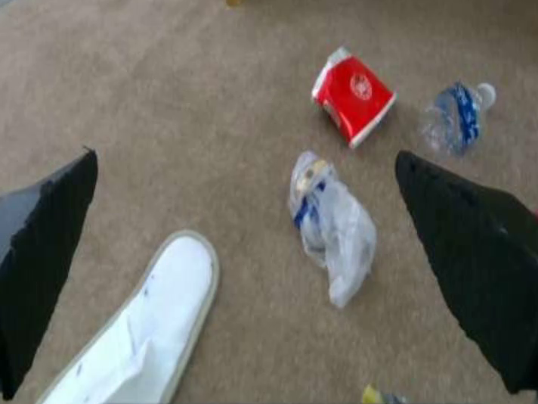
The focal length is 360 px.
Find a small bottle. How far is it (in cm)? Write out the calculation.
Position in the image: (456, 116)
Edge pixels: (430, 103), (481, 126)
Size in pixels = √((481 - 430)² + (126 - 103)²) = 56 px
Physical size ≈ 8.5 cm
Distance = focal length × physical size / size in pixels = 360 × 8.5 / 56 = 54.6 cm
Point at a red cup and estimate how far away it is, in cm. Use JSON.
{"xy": [353, 94], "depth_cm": 55.3}
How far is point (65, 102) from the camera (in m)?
0.664
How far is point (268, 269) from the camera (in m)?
0.432
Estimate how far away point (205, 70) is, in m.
0.701
